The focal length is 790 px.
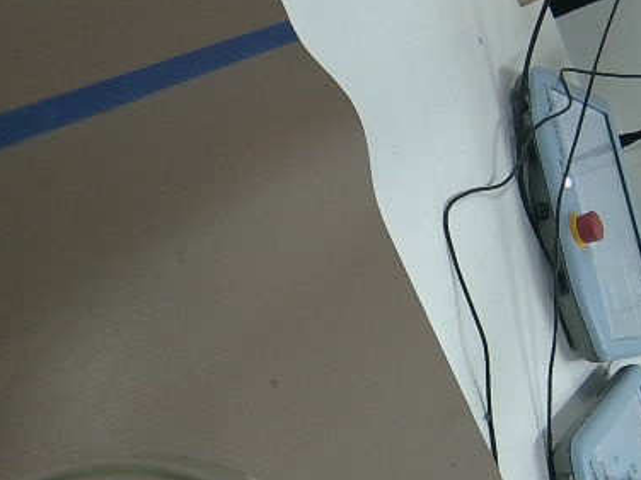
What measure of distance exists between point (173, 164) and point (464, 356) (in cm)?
38.2

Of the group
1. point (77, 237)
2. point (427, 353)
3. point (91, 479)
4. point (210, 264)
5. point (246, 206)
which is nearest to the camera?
point (91, 479)

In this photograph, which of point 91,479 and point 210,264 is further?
point 210,264

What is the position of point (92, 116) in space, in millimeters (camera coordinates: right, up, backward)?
(-76, 41, -264)

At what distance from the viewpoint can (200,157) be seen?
297 mm

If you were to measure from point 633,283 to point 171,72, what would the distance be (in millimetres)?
694

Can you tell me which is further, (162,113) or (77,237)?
(162,113)

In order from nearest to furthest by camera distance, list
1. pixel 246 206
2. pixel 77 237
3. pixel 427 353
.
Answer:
pixel 77 237 < pixel 246 206 < pixel 427 353

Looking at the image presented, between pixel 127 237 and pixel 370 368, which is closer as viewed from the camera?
pixel 127 237

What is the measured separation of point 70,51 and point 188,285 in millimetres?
87

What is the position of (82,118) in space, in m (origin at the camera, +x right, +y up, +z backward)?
(-0.078, 0.040, -0.260)

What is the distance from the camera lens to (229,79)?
0.322 m

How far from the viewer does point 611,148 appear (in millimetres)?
924

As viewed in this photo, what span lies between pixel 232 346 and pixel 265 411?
0.089 feet

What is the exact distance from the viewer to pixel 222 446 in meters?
0.266

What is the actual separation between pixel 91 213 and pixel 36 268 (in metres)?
0.029

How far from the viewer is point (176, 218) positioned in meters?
0.279

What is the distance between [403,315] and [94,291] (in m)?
0.168

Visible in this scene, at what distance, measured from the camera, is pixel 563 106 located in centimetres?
81.8

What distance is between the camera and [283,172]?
33.2 centimetres

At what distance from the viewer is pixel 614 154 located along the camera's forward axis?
3.030ft

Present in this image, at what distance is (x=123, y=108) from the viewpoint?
27.5cm

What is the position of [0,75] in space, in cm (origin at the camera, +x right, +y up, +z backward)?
(-9.8, 5.0, -24.1)
